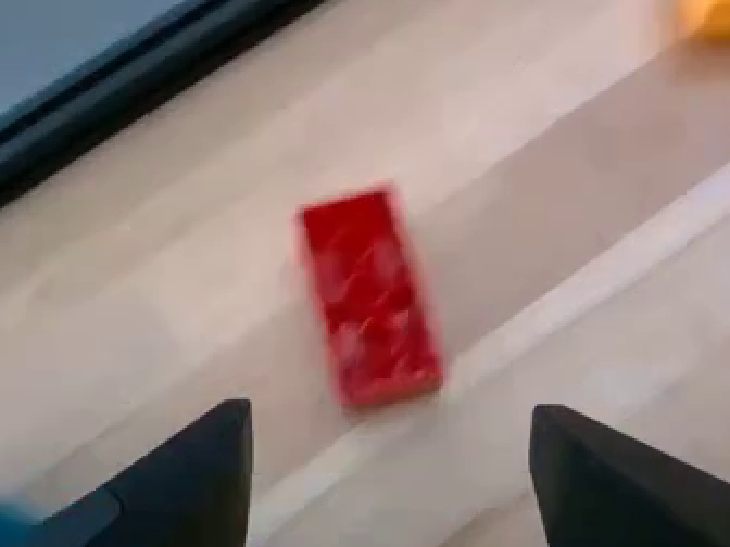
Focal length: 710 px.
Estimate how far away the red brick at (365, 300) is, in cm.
21.6
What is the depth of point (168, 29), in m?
0.263
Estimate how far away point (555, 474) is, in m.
0.095
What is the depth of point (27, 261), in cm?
25.8
